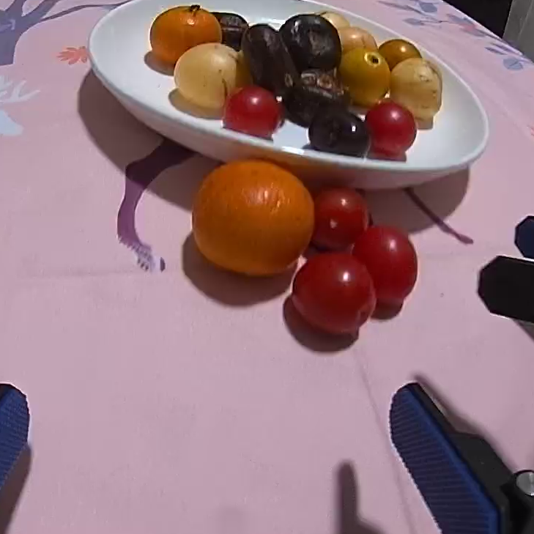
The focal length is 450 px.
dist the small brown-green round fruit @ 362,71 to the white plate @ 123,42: 15.4 cm
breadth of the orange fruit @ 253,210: 4.5 cm
